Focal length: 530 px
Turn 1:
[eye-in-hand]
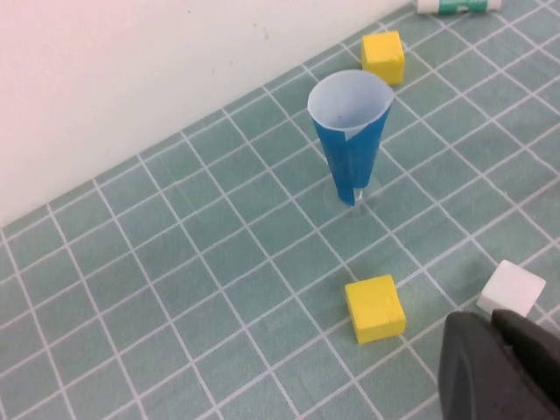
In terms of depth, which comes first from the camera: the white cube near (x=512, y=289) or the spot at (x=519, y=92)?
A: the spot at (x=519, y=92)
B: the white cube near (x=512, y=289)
B

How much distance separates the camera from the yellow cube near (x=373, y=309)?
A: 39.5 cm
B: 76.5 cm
A

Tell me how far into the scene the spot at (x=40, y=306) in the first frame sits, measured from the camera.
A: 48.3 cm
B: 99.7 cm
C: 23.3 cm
A

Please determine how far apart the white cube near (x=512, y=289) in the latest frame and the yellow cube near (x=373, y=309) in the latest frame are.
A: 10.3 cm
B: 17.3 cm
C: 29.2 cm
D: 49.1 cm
A

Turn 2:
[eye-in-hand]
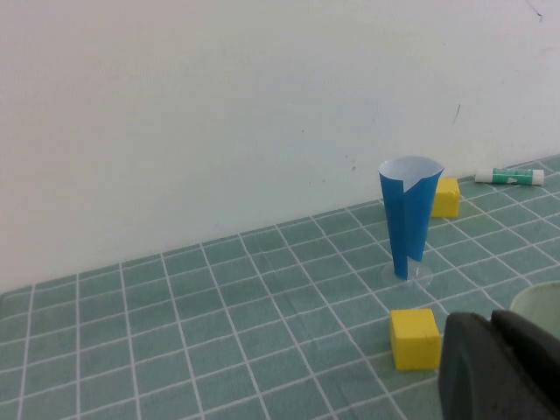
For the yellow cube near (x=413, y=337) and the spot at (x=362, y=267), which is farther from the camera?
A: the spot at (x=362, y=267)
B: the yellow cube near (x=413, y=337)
A

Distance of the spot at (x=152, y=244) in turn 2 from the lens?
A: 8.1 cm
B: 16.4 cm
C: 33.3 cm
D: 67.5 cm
D

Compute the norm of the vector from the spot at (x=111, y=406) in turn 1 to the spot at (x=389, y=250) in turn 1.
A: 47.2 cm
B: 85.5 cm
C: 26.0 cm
C

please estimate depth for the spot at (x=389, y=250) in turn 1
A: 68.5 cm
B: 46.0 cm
B

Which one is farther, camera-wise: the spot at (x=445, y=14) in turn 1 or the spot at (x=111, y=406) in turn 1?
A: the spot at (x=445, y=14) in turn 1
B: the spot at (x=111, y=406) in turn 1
A

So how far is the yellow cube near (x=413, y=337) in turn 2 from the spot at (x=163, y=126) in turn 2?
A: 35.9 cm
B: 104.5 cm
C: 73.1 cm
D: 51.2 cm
A

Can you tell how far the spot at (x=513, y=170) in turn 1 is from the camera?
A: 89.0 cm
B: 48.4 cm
B

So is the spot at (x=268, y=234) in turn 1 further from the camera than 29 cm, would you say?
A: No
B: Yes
B

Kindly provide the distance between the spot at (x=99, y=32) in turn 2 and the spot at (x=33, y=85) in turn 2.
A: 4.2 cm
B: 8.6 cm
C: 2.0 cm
B

